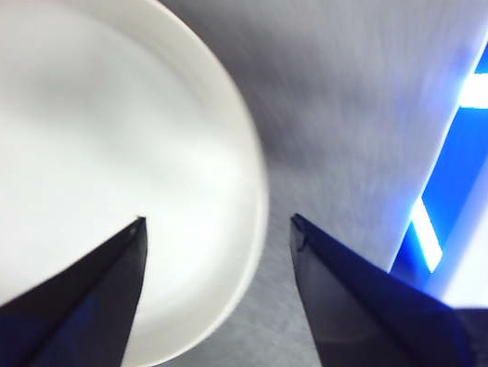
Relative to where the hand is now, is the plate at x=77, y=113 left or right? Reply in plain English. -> Left, judging by the image.
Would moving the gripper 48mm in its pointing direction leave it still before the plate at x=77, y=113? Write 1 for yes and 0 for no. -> 1
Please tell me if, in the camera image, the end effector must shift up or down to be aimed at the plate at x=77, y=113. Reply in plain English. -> Needs to go up.
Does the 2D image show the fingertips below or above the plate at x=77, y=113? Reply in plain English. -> In the 2D image, the fingertips are below the plate at x=77, y=113.
